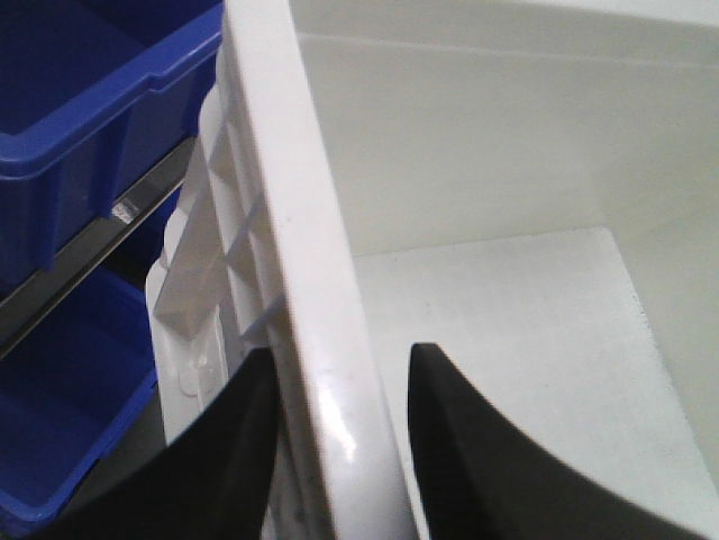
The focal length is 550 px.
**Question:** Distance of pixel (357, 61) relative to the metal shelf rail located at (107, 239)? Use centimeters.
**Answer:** approx. 39cm

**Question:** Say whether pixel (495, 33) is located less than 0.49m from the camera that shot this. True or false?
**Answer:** true

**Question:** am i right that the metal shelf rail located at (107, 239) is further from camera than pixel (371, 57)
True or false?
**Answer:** true

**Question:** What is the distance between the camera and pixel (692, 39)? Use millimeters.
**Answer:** approx. 235mm

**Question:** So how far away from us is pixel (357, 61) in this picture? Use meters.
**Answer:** approx. 0.19m

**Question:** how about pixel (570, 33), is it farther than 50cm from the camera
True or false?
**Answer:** false

